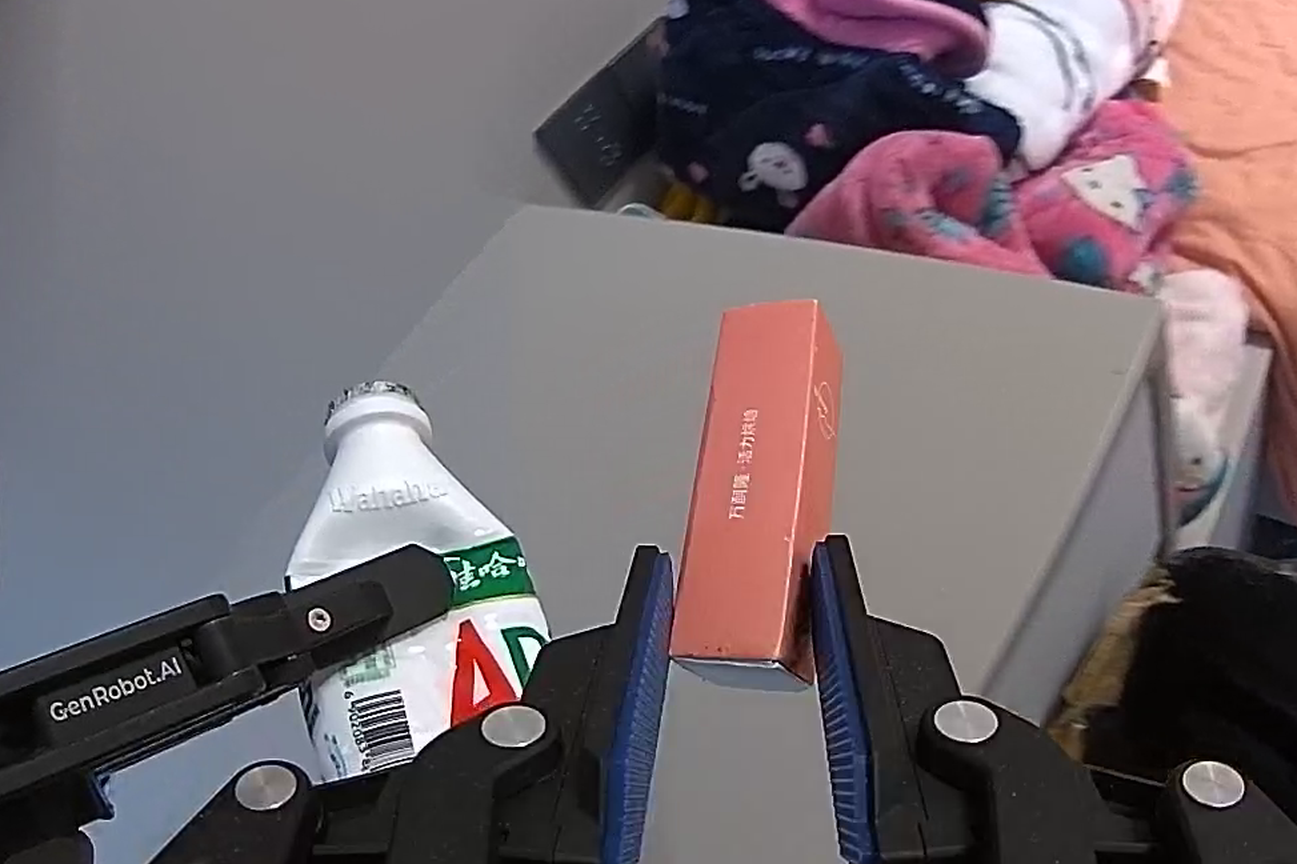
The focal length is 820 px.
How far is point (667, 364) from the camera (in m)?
0.420
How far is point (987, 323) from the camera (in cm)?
34.1
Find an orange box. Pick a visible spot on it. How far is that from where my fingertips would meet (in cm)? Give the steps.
Where the fingertips would meet: pixel (751, 591), depth: about 12.9 cm
Orange box: pixel (767, 458), depth: about 13.0 cm
Ahead = object depth - fingertip depth = 13.0 - 12.9 = 0.1 cm
Right of the fingertips: about 0.3 cm
Down from the fingertips: about -2.2 cm
Straight-line distance = sqrt(ahead^2 + right^2 + down^2) = sqrt(0.1^2 + 0.3^2 + (-2.2)^2) = 2.2 cm
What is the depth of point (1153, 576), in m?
0.321
